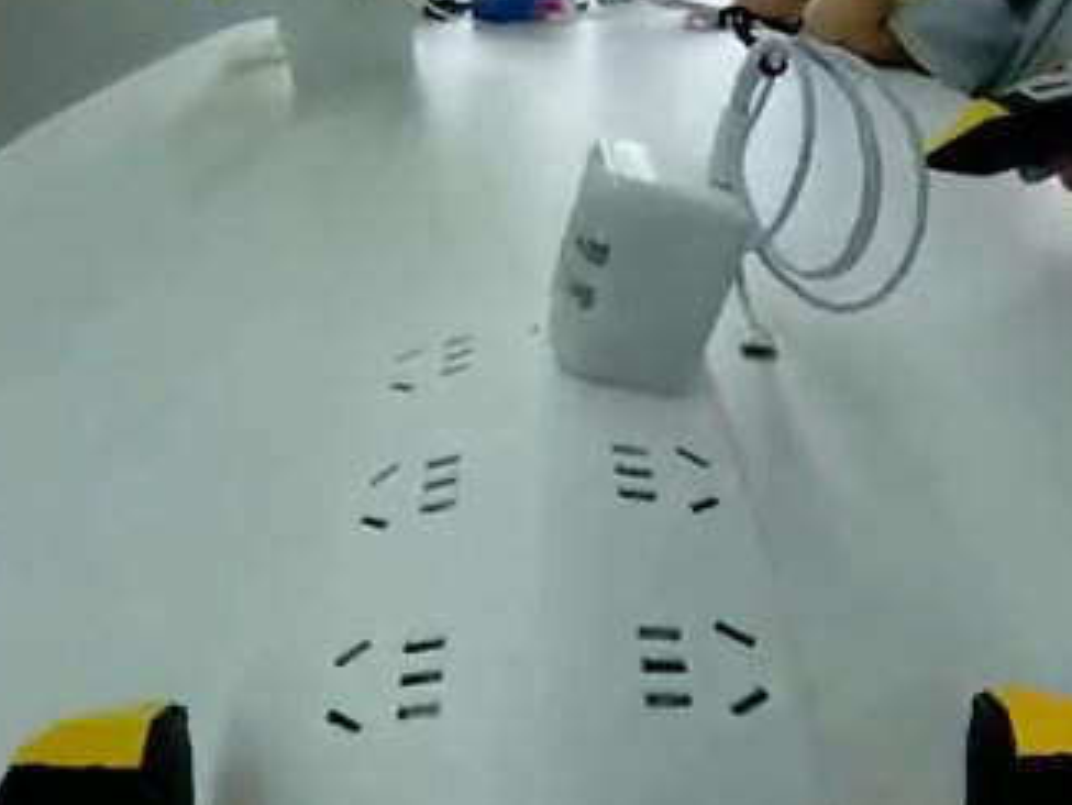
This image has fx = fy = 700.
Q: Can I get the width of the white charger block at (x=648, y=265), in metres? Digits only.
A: 0.038
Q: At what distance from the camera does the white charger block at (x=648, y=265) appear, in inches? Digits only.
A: 5.8
